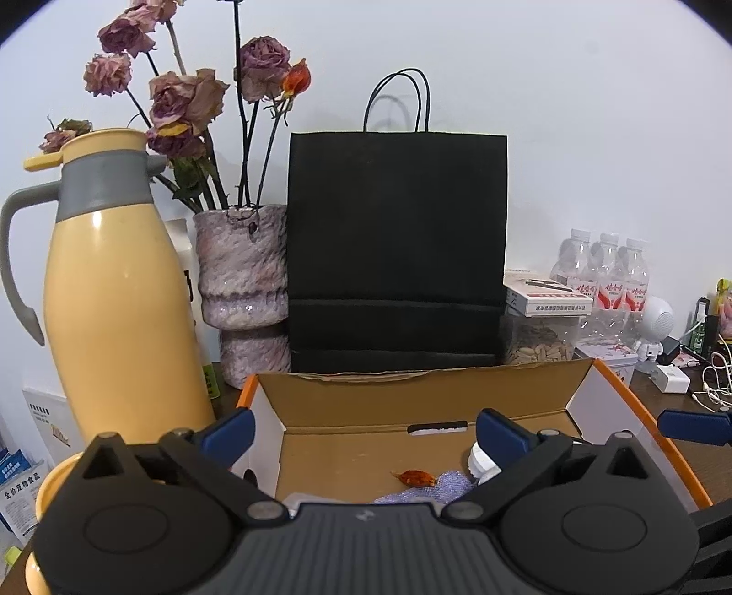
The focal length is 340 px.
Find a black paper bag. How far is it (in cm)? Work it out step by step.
Location: (397, 219)
Opposite edges: (287, 252), (504, 252)
Size in the image = 504 − 287 = 217 px
Actual size ≈ 24.8 cm
Distance = focal length × actual size ÷ size in the image = 340 × 24.8 ÷ 217 = 38.9 cm
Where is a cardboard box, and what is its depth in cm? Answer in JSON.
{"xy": [331, 436], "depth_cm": 29.9}
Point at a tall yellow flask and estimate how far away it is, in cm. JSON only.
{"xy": [115, 294], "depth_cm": 18.7}
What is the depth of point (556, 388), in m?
0.30
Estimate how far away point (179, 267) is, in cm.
24.7
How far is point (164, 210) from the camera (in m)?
0.41
